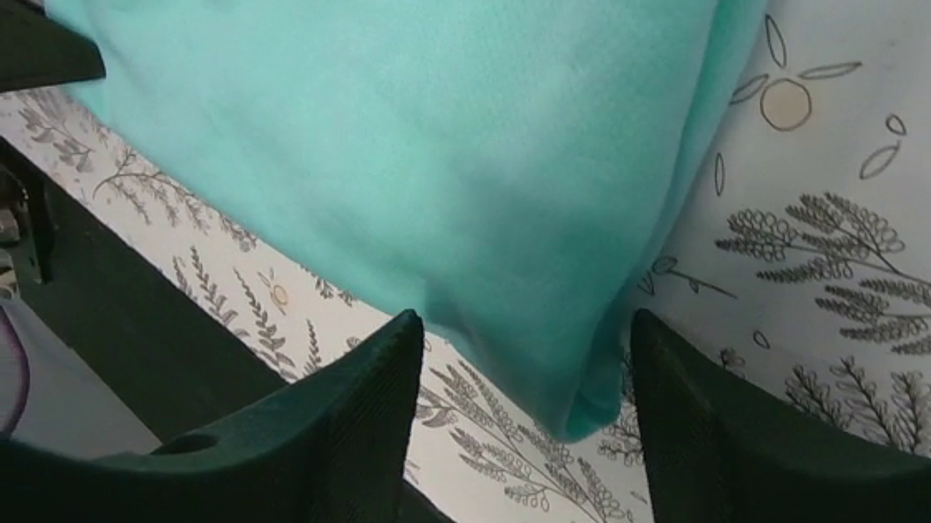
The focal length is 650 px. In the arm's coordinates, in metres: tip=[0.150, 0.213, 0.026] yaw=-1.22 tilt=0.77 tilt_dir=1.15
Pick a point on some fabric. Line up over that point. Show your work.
Fabric: at (443, 62)
Where the gripper would land: (525, 323)
Error right in the picture ≈ -0.014 m
Error up in the picture ≈ 0.057 m
Picture right, in the arm's axes = (cos(yaw), sin(yaw)) = (cos(-1.22), sin(-1.22)) = (0.344, -0.939)
Picture up, in the arm's axes = (-sin(yaw), cos(yaw)) = (0.939, 0.344)
Move = error right · picture right + error up · picture up = -0.014 · (0.344, -0.939) + 0.057 · (0.939, 0.344) = (0.049, 0.033) m
Target = tip + move = (0.150, 0.213) + (0.049, 0.033) = (0.199, 0.246) m
Length of the move = √(0.049² + 0.033²) = 0.059 m
Lined up before moving (within 0.02 m)? 0.059 ≥ 0.02, so no
